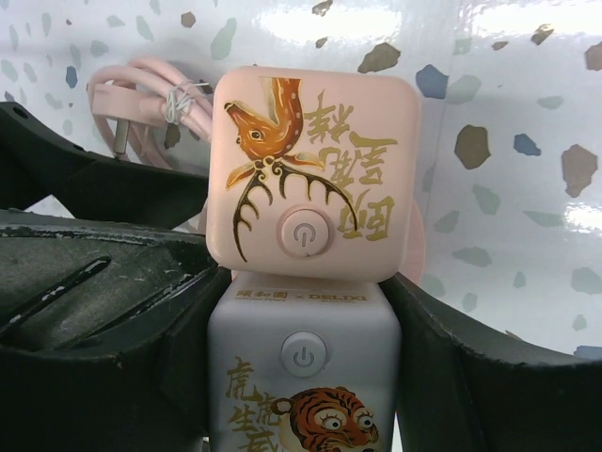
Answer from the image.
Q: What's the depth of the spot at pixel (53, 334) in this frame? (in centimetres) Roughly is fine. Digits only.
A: 11
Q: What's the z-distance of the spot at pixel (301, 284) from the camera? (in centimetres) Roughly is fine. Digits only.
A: 12
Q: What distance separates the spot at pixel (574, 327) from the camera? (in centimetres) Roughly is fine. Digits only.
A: 17
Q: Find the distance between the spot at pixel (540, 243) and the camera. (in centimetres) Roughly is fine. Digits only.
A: 16
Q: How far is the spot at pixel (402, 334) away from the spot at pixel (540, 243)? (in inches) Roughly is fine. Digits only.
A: 4
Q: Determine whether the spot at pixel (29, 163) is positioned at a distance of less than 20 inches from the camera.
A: yes
